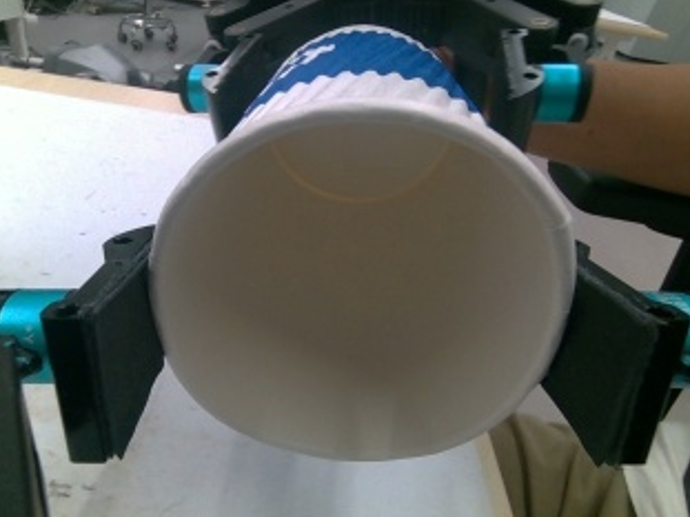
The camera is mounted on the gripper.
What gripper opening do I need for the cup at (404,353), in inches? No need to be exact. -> 3 inches
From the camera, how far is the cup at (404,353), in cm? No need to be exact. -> 9 centimetres
